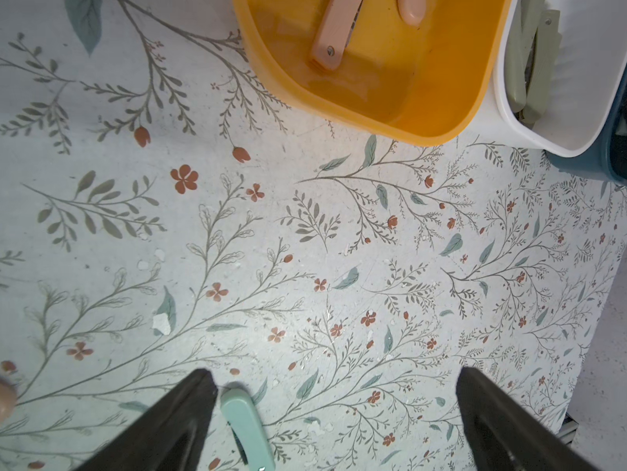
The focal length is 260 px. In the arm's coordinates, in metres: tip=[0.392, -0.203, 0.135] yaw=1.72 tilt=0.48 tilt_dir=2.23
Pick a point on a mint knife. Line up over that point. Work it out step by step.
Mint knife: pixel (244, 424)
Where the gripper would land: (275, 264)
Gap right in the image ≈ -0.034 m
Gap up in the image ≈ -0.133 m
Image right, in the arm's axes = (cos(yaw), sin(yaw)) = (cos(1.72), sin(1.72)) = (-0.149, 0.989)
Image up, in the arm's axes = (-sin(yaw), cos(yaw)) = (-0.989, -0.149)
Move = gap right × image right + gap up × image up = -0.034 × (-0.149, 0.989) + (-0.133) × (-0.989, -0.149) = (0.137, -0.014) m
Target = tip + move = (0.392, -0.203) + (0.137, -0.014) = (0.529, -0.217) m
Distance to move = √(0.137² + (-0.014)²) = 0.138 m
Lined up to begin with (within 0.02 m)? 0.138 ≥ 0.02, so no
